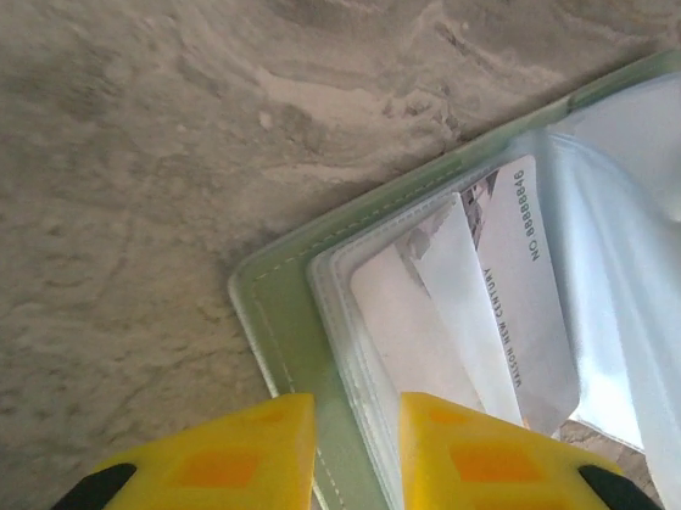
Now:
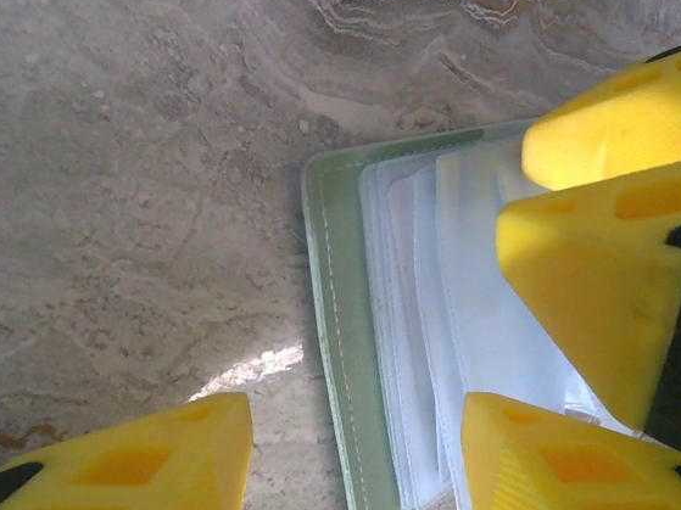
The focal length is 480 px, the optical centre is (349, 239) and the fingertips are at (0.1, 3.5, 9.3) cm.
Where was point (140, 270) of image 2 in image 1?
[55, 314]
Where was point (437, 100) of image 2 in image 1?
[434, 80]
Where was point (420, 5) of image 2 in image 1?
out of view
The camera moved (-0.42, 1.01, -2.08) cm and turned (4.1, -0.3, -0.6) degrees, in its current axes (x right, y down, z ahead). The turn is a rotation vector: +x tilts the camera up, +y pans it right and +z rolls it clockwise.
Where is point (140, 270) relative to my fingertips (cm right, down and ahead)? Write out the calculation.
Same point in image 1: (55, 314)
Lens distortion: small
With the camera's turn undone = (55, 314) rotated by (-4.1, 0.3, 0.6) degrees = (54, 346)
Shift in x = 54 - 140 = -86 px
Pixels from centre = 54 - 349 = -295 px
Depth = (focal length * move right - pixels from centre * move ahead) / shift = (480 * (-0.42) - (-295) * (-2.08)) / (-86) = (-201.6 - 613.6) / (-86) = -815.2 / (-86) = 9.5 cm
Right of the camera = (x - centre x) * depth / focal length = (140 - 349) * 9.5 / 480 = -4.1 cm
Down from the camera = (y - centre y) * depth / focal length = (270 - 239) * 9.5 / 480 = 0.6 cm
Offset = (right, down, depth) - fingertips = (-4.1, 0.6, 9.5) - (0.1, 3.5, 9.3) = (-4.2, -2.9, 0.2) cm
Would the fingertips close on that exact spot? no
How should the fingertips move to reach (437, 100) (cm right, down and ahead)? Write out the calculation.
Same point in image 1: (434, 80)
Lens distortion: small
With the camera's turn undone = (434, 80) rotated by (-4.1, 0.3, 0.6) degrees = (436, 118)
Shift in y = 118 - 100 = 18 px
Pixels from centre = 118 - 239 = -121 px
Depth = (focal length * move down - pixels from centre * move ahead) / shift = (480 * 1.01 - (-121) * (-2.08)) / 18 = (484.8 - 251.68) / 18 = 233.12 / 18 = 13.0 cm
Right of the camera = (x - centre x) * depth / focal length = (437 - 349) * 13.0 / 480 = 2.4 cm
Down from the camera = (y - centre y) * depth / focal length = (100 - 239) * 13.0 / 480 = -3.8 cm
Offset = (right, down, depth) - fingertips = (2.4, -3.8, 13.0) - (0.1, 3.5, 9.3) = (2.3, -7.3, 3.7) cm
Would the fingertips close on that exact spot? no
